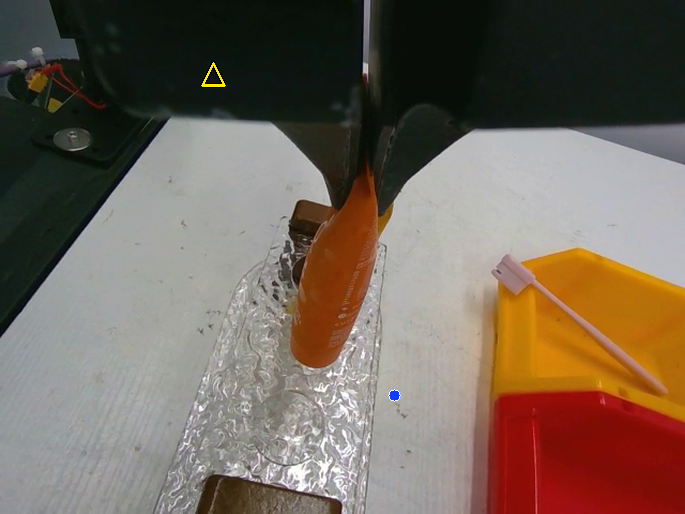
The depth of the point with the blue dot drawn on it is 0.30 metres.
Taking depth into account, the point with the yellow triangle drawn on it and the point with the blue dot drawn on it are 0.30 metres apart.
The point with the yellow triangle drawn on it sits 0.03 metres from the camera.
